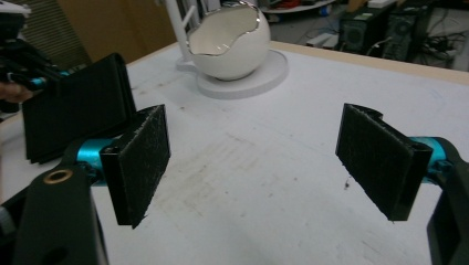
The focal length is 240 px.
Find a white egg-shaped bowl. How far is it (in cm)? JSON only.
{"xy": [220, 32], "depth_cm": 43.4}
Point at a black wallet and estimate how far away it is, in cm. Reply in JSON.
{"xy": [89, 112], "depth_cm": 31.1}
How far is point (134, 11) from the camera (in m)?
1.72
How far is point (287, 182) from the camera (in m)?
0.24
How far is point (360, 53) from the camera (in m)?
1.45
